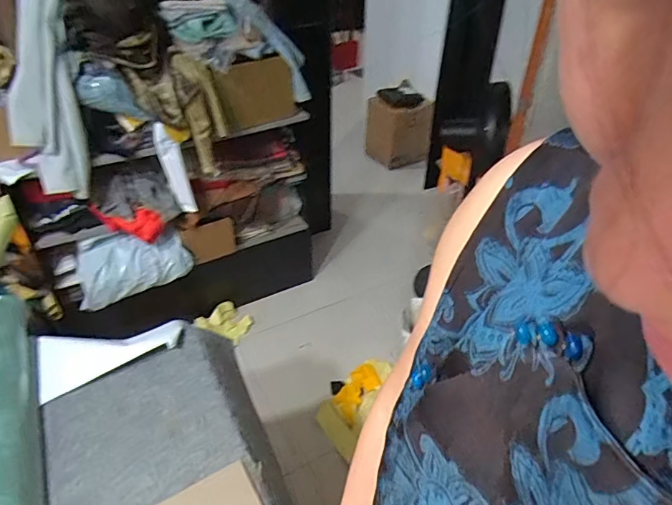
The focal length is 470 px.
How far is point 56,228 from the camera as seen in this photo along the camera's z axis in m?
1.470

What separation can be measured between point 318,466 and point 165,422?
84.7cm

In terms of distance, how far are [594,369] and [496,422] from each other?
0.186 feet

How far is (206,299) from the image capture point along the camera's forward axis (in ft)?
6.371

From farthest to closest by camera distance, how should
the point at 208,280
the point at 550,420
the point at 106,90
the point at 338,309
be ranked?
the point at 338,309
the point at 208,280
the point at 106,90
the point at 550,420

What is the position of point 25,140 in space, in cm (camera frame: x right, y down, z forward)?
(-86.0, -31.1, 130.5)

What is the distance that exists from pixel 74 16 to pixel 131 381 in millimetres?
939

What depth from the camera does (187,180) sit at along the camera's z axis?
1557 millimetres

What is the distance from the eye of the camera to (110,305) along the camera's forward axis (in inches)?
63.13

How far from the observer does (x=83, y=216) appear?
1470 mm

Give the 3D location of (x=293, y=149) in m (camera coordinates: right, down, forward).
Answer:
(-0.162, -0.391, 1.790)

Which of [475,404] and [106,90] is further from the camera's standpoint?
[106,90]

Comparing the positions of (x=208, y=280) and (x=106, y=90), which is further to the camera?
(x=208, y=280)

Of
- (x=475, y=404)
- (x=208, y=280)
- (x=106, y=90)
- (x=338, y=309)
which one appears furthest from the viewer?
(x=338, y=309)

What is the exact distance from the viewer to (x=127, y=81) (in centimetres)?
130.5

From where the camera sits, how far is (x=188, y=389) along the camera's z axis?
83.9 cm

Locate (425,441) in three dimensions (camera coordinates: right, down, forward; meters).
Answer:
(0.048, 0.102, 0.254)

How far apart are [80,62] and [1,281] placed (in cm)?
66.5

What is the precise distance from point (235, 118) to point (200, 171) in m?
0.220

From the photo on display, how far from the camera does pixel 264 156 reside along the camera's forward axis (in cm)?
171.2

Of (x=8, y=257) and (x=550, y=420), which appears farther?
(x=8, y=257)

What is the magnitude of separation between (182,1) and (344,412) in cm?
135.8

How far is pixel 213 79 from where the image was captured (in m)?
1.366
